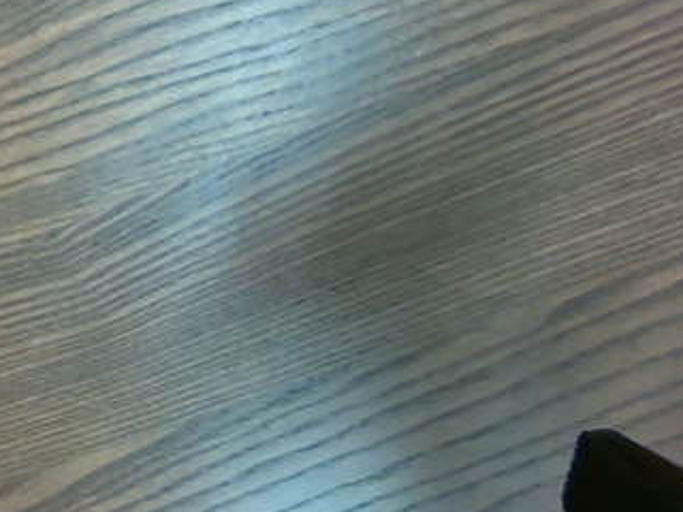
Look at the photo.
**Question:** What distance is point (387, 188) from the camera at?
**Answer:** 10.3 inches

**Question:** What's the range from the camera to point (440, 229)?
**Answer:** 10.5 inches

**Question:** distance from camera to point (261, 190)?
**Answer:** 10.2 inches

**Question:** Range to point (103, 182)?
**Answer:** 10.1 inches

